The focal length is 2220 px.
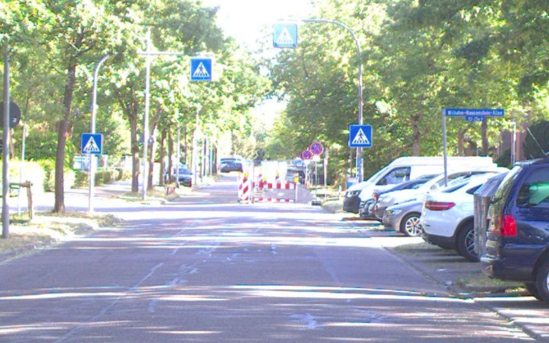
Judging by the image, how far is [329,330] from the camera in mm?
21338

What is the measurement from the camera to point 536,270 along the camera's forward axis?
1007 inches

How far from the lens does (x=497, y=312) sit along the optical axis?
82.9 feet

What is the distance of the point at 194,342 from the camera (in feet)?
64.5

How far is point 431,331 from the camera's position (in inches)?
847
